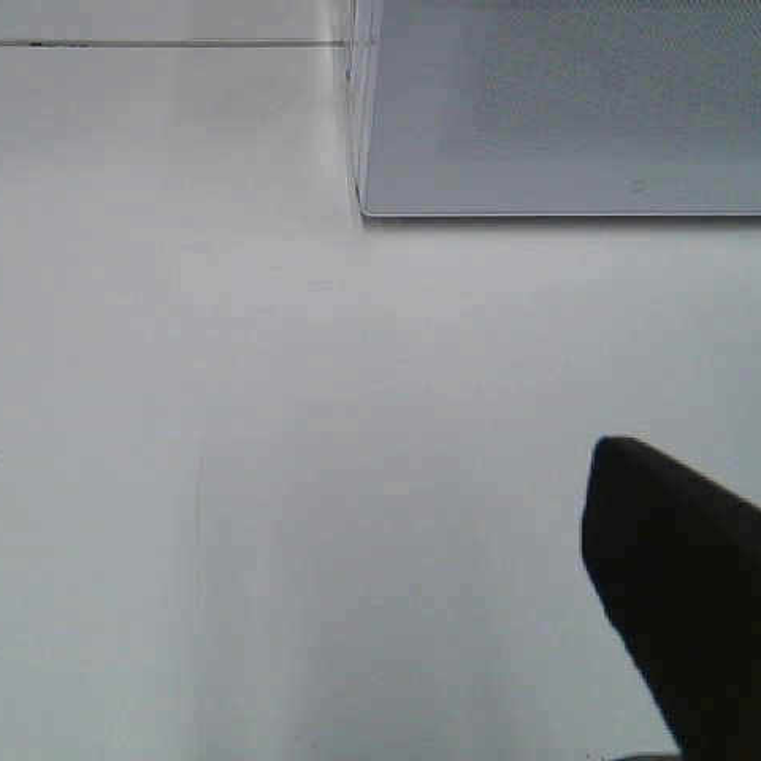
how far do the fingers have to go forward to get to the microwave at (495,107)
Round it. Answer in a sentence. Looking down the gripper's axis, the fingertips are behind the microwave by 0.38 metres.
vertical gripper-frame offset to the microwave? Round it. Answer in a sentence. For the arm to point straight at the microwave, its up/down shift in the gripper's own frame is 0.04 metres up.
